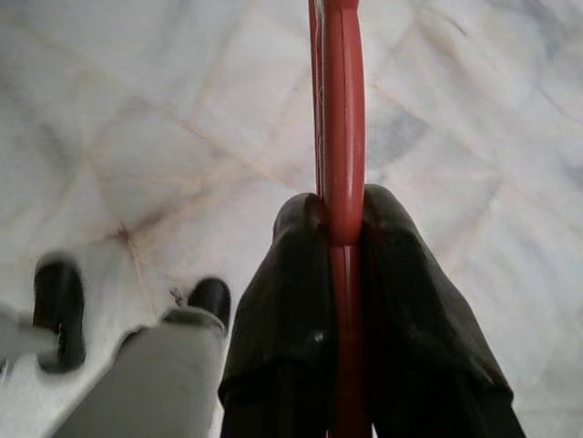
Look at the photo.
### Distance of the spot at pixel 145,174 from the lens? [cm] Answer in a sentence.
The spot at pixel 145,174 appears at a camera distance of 62 centimeters.

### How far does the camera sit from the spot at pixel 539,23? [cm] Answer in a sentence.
The distance from the camera to the spot at pixel 539,23 is 77 centimeters.

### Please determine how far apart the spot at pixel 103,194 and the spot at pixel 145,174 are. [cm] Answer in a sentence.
A string stretched from the spot at pixel 103,194 to the spot at pixel 145,174 would measure 8 centimeters.

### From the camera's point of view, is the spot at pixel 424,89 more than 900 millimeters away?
no

